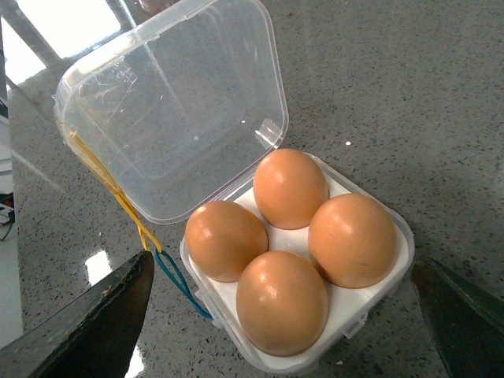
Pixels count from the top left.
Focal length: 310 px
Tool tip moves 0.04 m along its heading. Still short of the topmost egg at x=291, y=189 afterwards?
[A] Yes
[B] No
A
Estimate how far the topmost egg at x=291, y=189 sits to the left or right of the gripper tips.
Right 0.014 m
